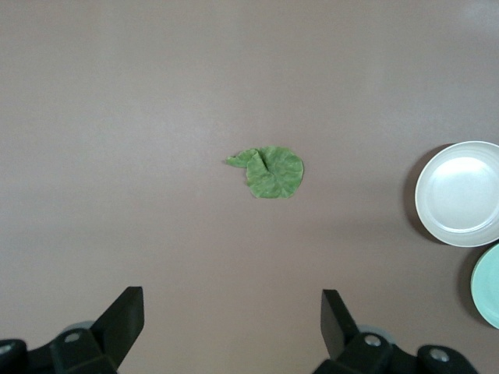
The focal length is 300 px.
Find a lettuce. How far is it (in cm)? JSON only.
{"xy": [269, 171], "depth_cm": 59.7}
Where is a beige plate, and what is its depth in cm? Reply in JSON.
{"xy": [459, 194], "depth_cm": 57.3}
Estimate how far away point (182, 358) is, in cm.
65.6
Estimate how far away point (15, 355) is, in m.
0.095
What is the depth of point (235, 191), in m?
0.611
